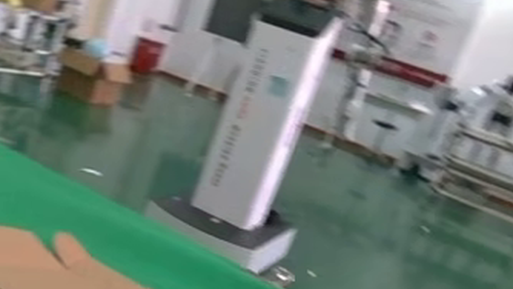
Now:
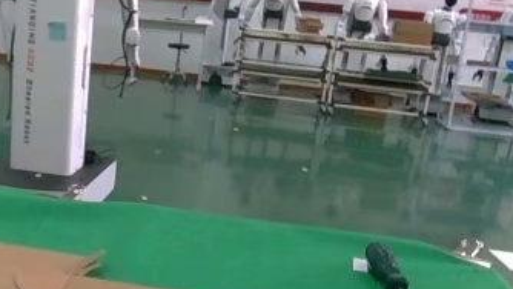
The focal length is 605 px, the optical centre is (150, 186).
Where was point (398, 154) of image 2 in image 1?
out of view
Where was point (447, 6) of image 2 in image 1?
out of view
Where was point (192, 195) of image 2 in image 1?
[362, 287]
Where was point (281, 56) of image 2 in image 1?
[498, 165]
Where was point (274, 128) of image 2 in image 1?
[466, 238]
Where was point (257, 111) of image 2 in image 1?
[452, 215]
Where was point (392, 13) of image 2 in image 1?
out of view
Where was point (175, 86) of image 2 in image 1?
[369, 165]
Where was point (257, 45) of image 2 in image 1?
[472, 146]
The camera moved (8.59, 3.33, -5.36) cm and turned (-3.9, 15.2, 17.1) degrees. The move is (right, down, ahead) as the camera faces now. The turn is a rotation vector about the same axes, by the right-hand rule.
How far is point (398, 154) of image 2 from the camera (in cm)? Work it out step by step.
In image 1: out of view, so can't triangulate
Estimated depth ≈ 466.8 cm
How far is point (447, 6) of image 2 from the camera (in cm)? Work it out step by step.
In image 1: out of view, so can't triangulate
Estimated depth ≈ 630.0 cm
